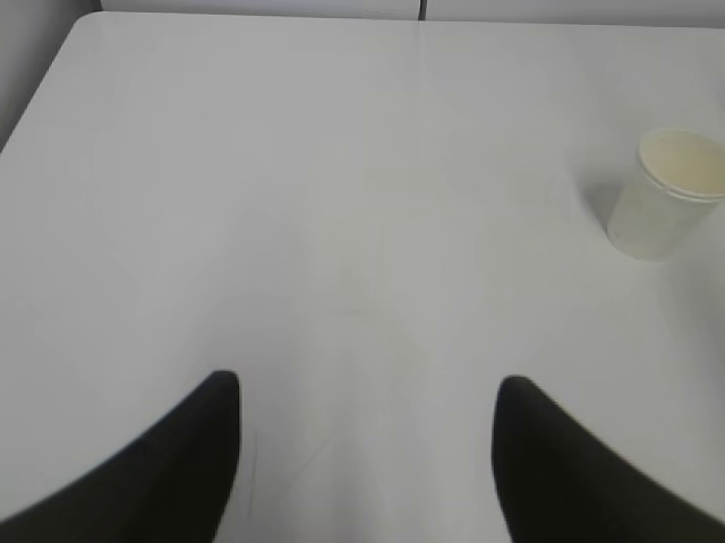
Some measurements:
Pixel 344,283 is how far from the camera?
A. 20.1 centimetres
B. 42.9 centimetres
B. 42.9 centimetres

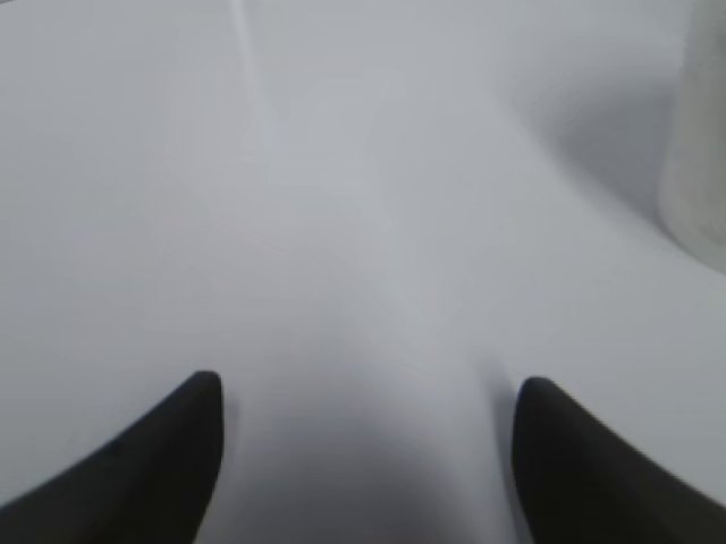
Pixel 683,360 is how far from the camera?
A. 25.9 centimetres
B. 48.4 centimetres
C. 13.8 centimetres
C. 13.8 centimetres

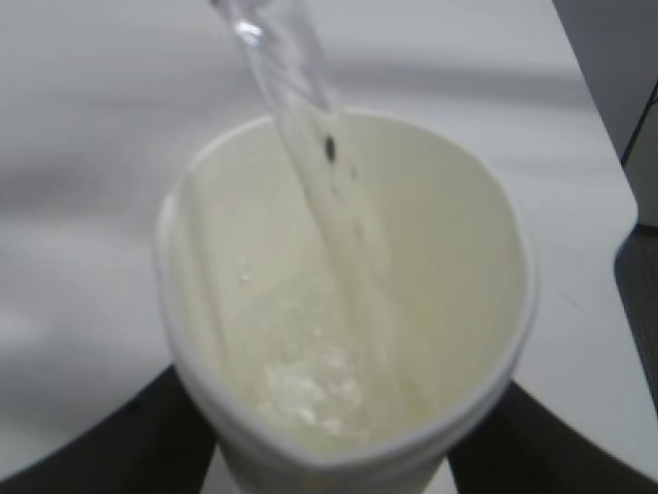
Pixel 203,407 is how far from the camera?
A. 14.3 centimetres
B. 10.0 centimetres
B. 10.0 centimetres

